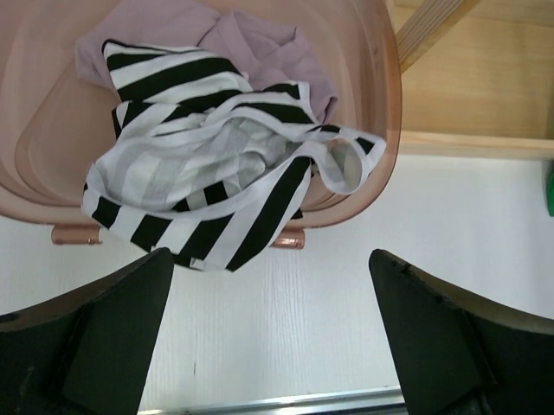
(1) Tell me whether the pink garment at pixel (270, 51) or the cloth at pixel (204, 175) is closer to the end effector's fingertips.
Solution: The cloth.
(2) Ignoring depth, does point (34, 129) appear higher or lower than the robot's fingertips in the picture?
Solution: Higher.
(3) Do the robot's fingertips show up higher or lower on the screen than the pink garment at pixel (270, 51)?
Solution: Lower.
